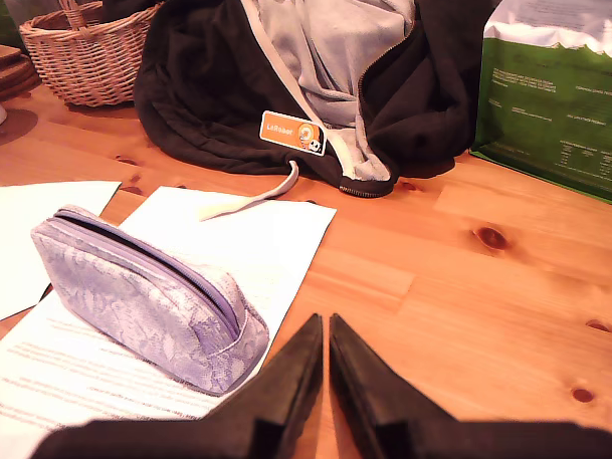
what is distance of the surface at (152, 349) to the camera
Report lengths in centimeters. ~31.9 cm
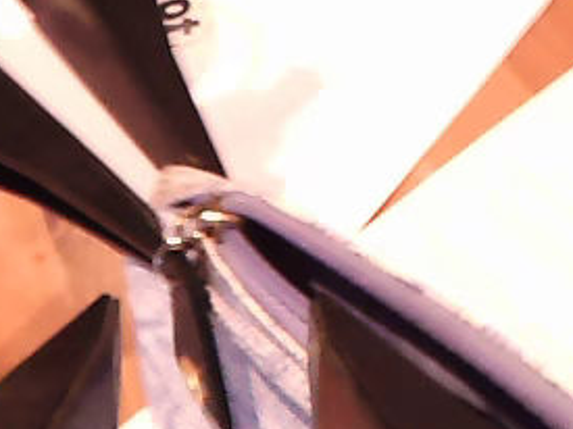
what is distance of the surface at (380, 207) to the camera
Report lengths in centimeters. ~33.9 cm
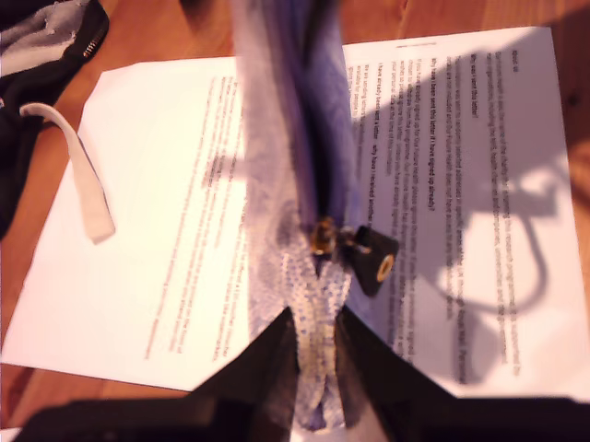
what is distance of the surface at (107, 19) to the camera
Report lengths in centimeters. ~33.5 cm
